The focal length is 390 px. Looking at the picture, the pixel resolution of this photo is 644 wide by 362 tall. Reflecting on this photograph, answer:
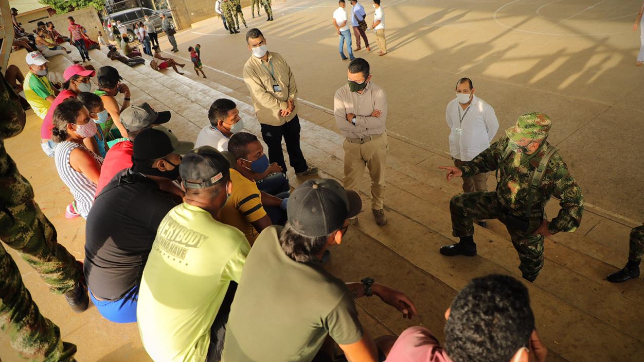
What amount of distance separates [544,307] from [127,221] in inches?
130

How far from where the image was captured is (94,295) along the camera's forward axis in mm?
2698

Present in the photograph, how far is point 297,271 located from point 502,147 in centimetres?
265

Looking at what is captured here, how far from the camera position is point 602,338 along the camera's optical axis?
2.95m

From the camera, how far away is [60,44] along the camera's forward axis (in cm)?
1900

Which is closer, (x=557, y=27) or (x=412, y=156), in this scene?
(x=412, y=156)

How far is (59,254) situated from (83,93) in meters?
2.64

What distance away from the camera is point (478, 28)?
13.6 m

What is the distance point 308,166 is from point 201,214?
3.57 meters

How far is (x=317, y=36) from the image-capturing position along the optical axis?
16.7 m

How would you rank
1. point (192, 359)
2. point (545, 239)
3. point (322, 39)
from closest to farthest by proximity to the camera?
point (192, 359), point (545, 239), point (322, 39)

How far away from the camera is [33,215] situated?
2.75 meters

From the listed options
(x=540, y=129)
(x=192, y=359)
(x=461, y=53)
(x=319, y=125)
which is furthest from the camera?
(x=461, y=53)

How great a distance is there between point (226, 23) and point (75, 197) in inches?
791

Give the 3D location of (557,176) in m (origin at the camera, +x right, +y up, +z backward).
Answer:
(2.01, 0.04, -3.34)

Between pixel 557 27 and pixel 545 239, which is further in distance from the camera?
pixel 557 27

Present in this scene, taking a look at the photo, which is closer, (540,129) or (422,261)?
(540,129)

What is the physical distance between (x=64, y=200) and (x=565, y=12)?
16.0 metres

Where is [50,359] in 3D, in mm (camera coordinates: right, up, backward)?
(-1725, -1129, -2466)

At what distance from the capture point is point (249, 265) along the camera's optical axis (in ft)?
6.38

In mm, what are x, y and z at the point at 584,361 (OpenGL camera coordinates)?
(1874, -1291, -2800)

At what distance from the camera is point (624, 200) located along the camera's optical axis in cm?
541

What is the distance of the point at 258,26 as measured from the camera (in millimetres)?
21278
